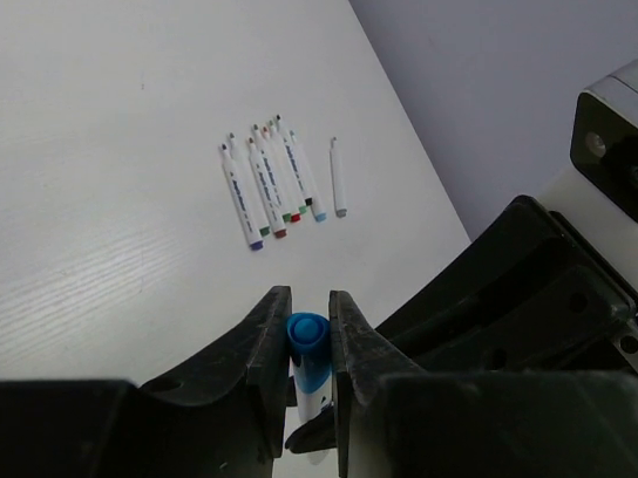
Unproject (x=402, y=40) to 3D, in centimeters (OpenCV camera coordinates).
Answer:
(14.1, -33.5, 77.1)

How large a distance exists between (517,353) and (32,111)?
14.41 inches

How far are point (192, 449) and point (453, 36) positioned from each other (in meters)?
0.790

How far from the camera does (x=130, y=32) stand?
429mm

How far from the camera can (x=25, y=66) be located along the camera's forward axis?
0.352 metres

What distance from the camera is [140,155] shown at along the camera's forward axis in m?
0.397

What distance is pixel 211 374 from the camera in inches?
3.11

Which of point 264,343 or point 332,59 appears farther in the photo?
point 332,59

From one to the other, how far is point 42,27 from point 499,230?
38.9 centimetres

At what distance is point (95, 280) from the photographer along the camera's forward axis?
339 millimetres

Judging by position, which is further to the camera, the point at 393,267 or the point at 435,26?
the point at 435,26

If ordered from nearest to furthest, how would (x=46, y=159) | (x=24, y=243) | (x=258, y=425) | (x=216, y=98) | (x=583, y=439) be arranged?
(x=583, y=439)
(x=258, y=425)
(x=24, y=243)
(x=46, y=159)
(x=216, y=98)

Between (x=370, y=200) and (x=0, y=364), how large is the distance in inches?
17.34

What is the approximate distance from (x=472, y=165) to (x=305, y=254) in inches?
16.63

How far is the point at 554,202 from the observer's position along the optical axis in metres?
0.181

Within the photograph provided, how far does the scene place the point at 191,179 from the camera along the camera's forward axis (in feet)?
1.397

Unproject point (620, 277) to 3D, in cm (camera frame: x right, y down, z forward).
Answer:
(10.9, 1.4, 16.2)

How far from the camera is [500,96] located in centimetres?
71.8

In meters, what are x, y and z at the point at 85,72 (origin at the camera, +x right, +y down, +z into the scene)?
(-0.195, -0.139, 0.386)

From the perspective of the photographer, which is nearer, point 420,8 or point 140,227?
point 140,227

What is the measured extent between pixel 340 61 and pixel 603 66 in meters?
0.368

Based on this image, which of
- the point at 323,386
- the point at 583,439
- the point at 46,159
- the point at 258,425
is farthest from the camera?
the point at 46,159

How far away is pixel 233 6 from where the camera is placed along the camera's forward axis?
1.785 feet
